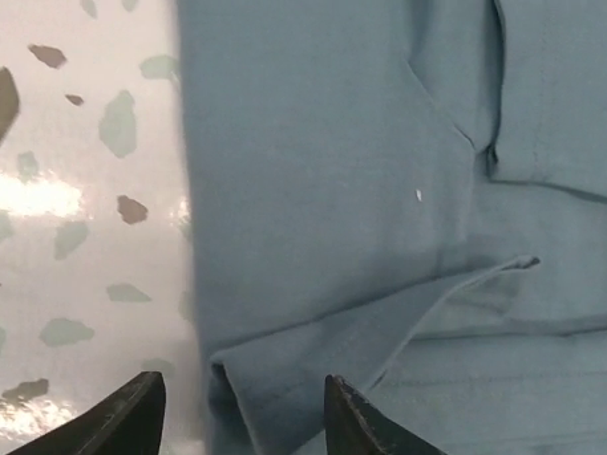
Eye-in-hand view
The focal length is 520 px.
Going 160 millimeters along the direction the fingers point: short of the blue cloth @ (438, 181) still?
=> No.
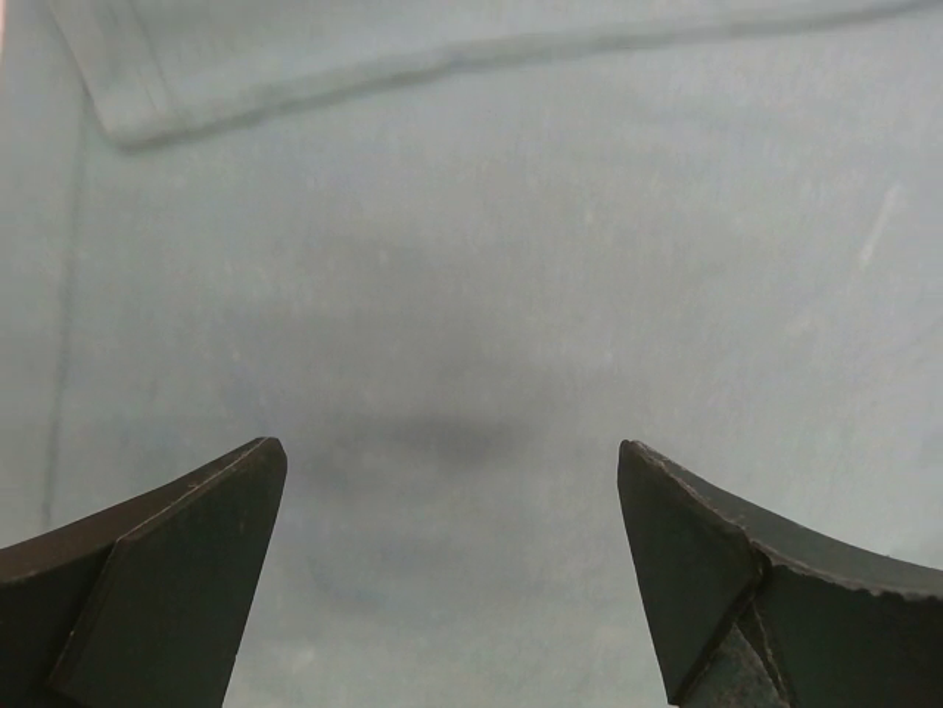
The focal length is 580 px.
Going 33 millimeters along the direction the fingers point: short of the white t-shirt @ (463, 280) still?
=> Yes.
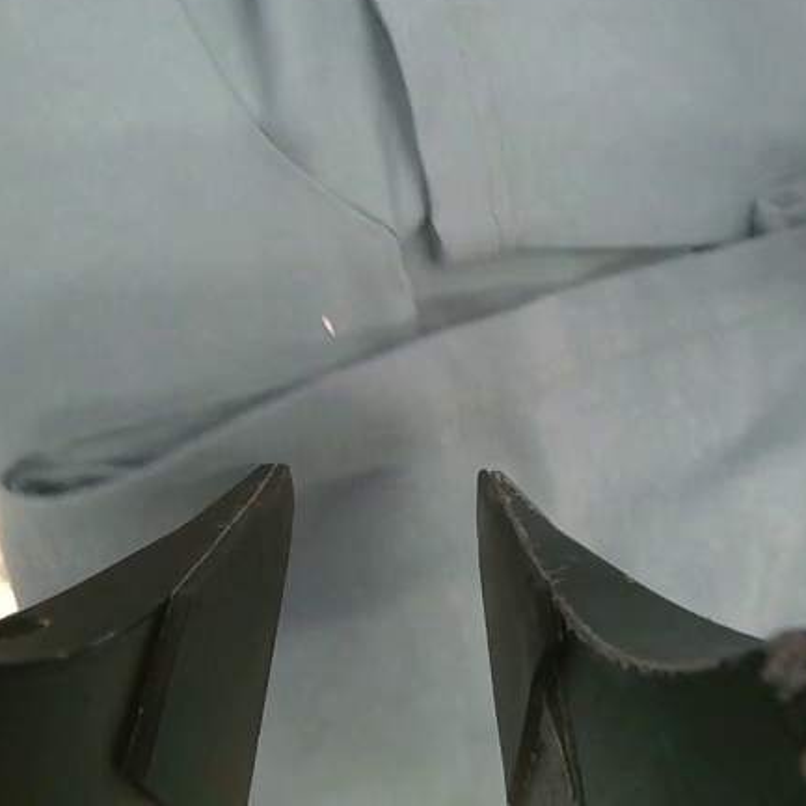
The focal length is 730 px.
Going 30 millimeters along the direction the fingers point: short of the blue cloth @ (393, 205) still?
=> Yes.
